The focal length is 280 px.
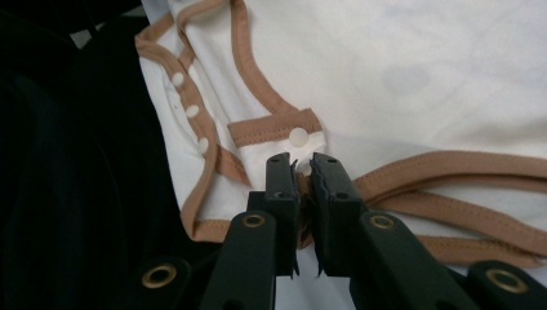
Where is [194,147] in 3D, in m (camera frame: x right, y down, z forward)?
(-0.040, -0.004, 0.143)

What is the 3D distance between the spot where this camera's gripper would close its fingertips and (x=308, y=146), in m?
0.02

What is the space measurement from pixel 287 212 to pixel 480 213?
0.294 feet

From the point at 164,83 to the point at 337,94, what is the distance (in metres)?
0.11

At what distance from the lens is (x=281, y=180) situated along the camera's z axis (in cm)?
8.4

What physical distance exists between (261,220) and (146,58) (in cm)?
16.9

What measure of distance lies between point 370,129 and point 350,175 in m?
0.04

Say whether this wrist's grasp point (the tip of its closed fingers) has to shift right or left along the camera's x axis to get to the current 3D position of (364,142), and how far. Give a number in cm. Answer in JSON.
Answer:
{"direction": "right", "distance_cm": 3.5}

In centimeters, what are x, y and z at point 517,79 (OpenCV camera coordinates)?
(12.1, -3.7, 13.7)

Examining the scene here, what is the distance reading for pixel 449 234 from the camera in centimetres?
9.8

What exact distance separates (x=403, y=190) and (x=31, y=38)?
0.38 metres

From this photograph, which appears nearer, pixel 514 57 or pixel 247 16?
pixel 514 57

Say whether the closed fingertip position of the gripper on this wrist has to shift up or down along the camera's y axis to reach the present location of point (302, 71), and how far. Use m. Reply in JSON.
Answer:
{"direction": "up", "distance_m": 0.055}

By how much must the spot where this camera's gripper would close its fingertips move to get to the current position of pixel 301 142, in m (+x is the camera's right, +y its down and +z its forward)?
(0.004, -0.012, 0.013)

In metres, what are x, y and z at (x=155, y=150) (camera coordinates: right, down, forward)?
(-0.101, -0.004, 0.241)

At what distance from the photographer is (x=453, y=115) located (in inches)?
5.25

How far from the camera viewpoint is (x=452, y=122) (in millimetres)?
132

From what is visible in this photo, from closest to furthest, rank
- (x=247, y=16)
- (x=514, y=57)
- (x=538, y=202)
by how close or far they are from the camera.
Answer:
(x=538, y=202)
(x=514, y=57)
(x=247, y=16)

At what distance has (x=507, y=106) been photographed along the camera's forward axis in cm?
13.1

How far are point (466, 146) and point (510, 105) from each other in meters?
0.03

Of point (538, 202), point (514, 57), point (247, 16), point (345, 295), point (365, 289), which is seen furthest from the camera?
point (247, 16)

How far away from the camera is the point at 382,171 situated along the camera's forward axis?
10.8 centimetres

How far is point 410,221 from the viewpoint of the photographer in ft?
0.37

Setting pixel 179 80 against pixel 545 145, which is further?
pixel 179 80

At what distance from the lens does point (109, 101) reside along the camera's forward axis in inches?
10.47

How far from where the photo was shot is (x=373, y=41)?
16.8 cm

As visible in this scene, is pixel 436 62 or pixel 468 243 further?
pixel 436 62
